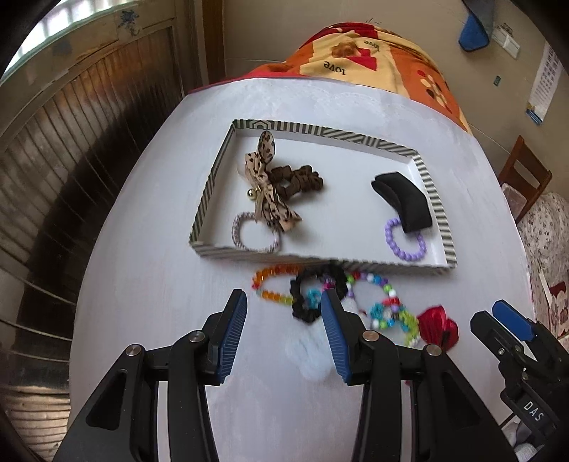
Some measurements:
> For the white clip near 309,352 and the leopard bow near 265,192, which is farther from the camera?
the leopard bow
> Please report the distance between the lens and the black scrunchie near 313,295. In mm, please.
224 millimeters
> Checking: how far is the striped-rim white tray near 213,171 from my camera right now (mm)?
259 millimeters
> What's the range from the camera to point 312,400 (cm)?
17.6 centimeters
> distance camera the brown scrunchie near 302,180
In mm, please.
264 millimeters
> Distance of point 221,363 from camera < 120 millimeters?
yes
